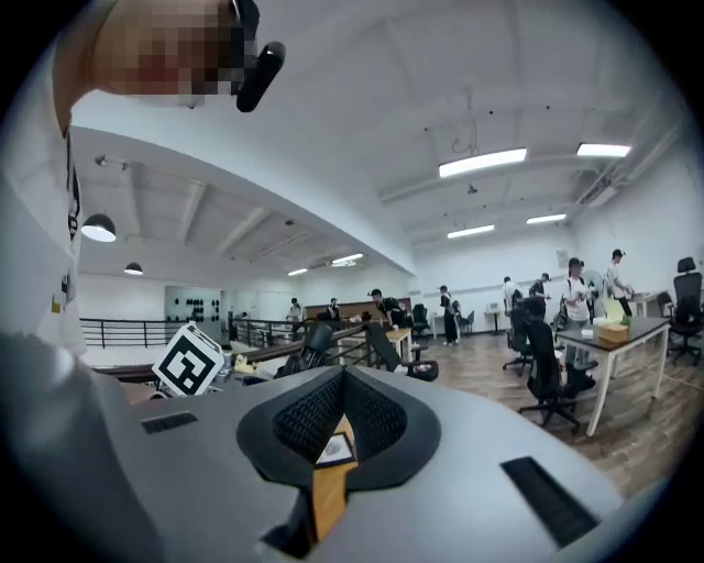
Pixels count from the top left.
1. How far off is the spot at (314,293) from the spot at (487,284)? Answer in meters. Answer in JSON.
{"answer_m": 6.19}
2. Which sits in front relative to the camera, the spot at (370,306) or the spot at (210,221)? Answer in JSON.
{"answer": "spot at (210,221)"}
3. Compute the depth of the spot at (314,293) in camera coordinates. Answer in meters. Answer in JSON.
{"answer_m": 6.54}
4. How far away from the viewer does the spot at (444,276) sit? Answer in meters. Answer in JSON.
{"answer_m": 5.14}
5. how about the spot at (490,287), is it farther than 9 meters from the camera
Answer in JSON.
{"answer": false}
6. depth of the spot at (279,278)
Answer in meters. Answer in JSON.
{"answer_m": 6.33}
7. In this photo, does the spot at (487,284) lie less than 2 meters from the point the shot was taken from? Answer in JSON.
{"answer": false}
